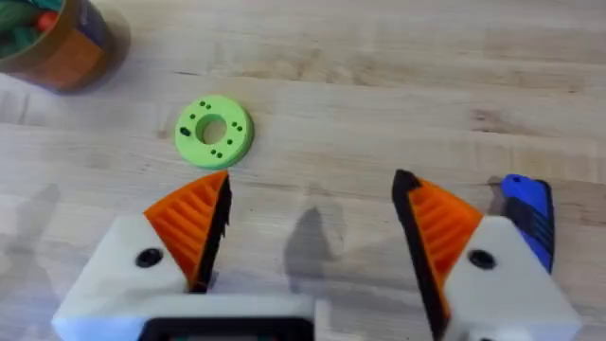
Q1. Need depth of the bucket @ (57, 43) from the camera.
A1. 0.373 metres.

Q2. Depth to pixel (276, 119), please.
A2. 0.414 metres.

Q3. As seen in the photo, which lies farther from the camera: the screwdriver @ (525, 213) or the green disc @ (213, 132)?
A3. The green disc.

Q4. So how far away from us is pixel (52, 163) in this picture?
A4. 0.432 metres.

